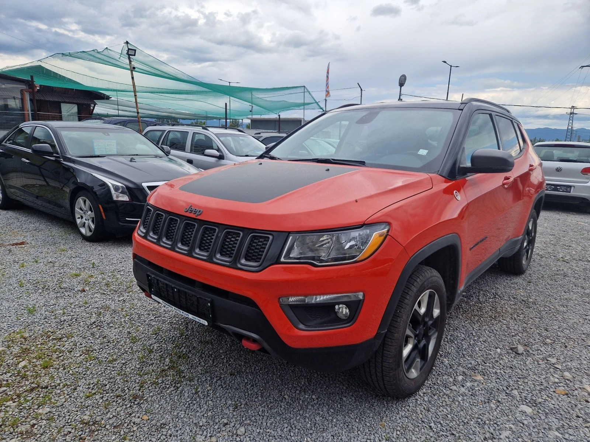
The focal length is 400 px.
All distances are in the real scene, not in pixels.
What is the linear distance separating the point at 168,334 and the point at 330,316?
161cm

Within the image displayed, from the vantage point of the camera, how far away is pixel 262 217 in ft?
6.21

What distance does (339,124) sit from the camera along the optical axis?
3.40 metres

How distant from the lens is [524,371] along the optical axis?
2.62 meters

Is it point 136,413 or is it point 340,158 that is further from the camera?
point 340,158

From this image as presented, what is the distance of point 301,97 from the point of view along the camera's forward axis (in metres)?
22.8

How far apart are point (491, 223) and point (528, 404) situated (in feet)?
4.25

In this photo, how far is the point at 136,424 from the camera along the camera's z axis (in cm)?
206

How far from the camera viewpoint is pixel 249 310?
1867 millimetres

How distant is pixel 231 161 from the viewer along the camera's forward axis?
28.0 feet

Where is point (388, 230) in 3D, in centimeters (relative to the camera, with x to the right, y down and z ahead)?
(45, 4, 190)

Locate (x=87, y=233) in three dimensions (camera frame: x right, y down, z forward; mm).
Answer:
(-2692, 160, 5145)

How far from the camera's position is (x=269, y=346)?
1.89 meters

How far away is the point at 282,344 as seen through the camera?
186cm

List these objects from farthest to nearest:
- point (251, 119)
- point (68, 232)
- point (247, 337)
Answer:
1. point (251, 119)
2. point (68, 232)
3. point (247, 337)

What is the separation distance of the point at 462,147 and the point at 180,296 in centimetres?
205

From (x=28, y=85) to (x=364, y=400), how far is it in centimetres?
2186

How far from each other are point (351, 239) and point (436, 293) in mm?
827

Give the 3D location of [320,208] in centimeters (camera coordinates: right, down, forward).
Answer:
(12, -6, 191)

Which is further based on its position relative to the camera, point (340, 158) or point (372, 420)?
point (340, 158)

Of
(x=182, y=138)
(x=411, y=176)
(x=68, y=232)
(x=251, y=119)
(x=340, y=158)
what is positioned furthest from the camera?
(x=251, y=119)

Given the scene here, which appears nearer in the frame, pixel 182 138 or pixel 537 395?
pixel 537 395

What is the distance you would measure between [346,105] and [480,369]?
2.43 metres
